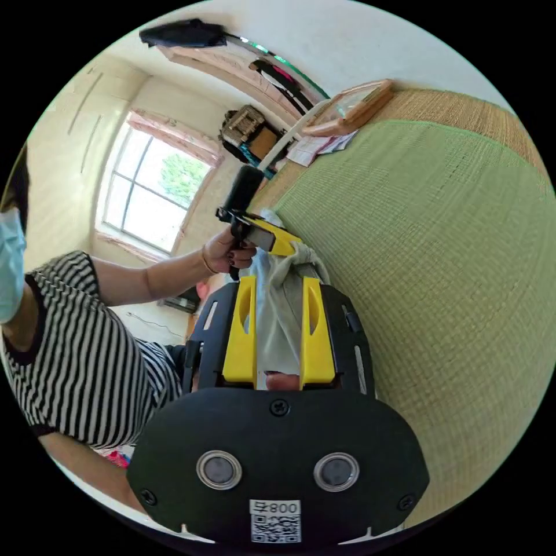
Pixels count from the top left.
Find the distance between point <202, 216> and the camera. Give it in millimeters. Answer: 2318 millimeters.
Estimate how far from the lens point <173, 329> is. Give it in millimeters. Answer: 2712 millimeters.
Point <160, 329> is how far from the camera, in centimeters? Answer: 251.8 centimeters.
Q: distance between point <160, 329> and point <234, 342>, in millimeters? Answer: 3435 millimeters.
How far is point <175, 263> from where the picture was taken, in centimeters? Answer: 31.3 centimeters.
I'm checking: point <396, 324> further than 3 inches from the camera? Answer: Yes.
